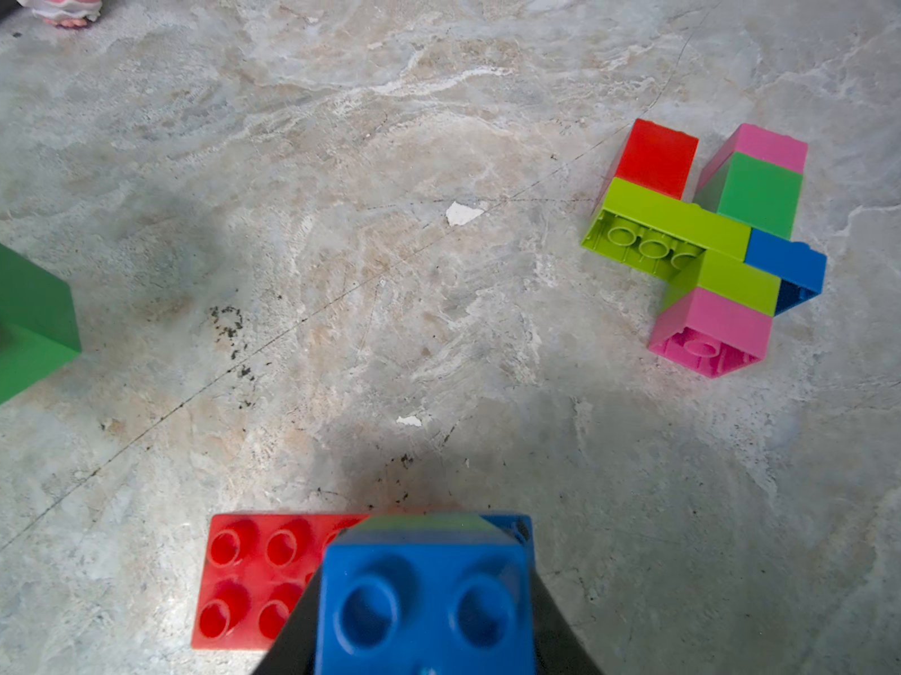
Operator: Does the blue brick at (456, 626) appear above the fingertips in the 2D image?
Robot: No.
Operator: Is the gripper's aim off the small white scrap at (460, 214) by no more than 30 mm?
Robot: No.
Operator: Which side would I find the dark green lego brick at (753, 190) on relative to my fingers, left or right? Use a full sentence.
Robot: To bring the tool in line with the dark green lego brick at (753, 190), nudge it right.
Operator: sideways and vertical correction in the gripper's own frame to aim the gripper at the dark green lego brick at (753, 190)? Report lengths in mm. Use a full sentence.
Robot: Aligning the claw with the dark green lego brick at (753, 190) in the gripper's own frame takes 166 mm to the right and 63 mm up.
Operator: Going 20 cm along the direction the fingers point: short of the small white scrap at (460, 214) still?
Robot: No.
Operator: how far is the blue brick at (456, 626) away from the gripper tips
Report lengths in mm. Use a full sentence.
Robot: The distance separating the blue brick at (456, 626) from the fingertips is 40 mm.
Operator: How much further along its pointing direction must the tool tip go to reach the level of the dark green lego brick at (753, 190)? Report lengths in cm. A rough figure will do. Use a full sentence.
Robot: Only counting the approach direction, the dark green lego brick at (753, 190) is forward of the fingertip plane by 14 cm.
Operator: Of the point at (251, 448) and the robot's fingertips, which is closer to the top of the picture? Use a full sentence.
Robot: The point at (251, 448) is closer to the top edge than the robot's fingertips.
